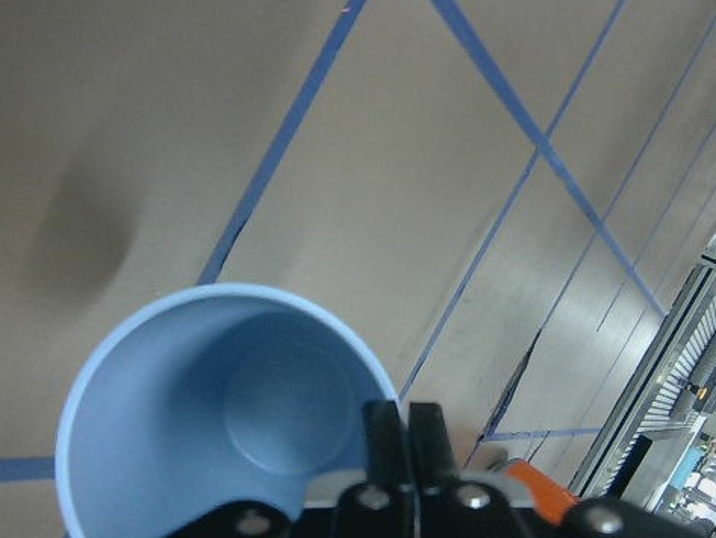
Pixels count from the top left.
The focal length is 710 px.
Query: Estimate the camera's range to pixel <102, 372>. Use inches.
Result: 6.2in
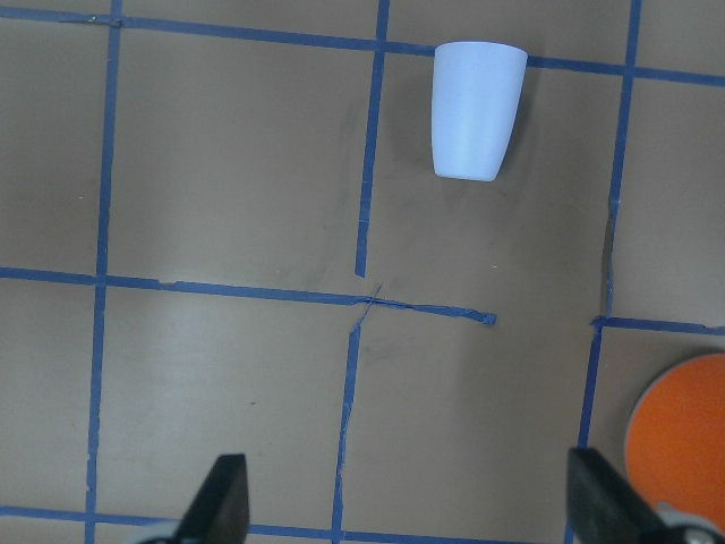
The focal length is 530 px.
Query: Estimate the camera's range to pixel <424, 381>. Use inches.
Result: 20.3in
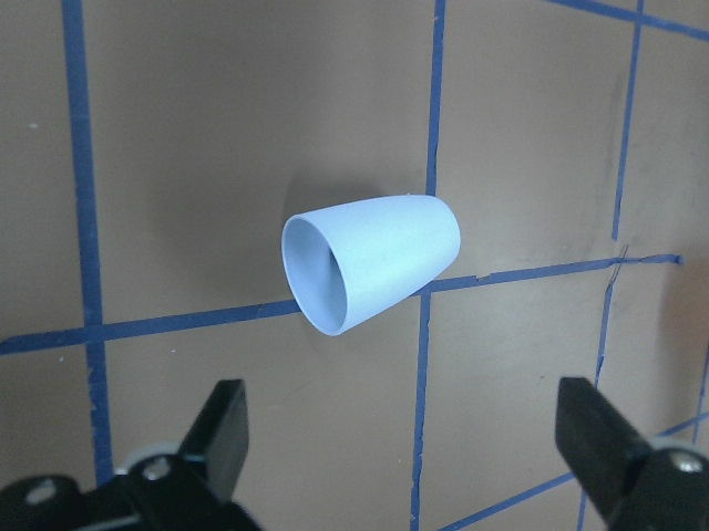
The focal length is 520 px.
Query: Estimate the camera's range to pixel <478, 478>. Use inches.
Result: 19.5in
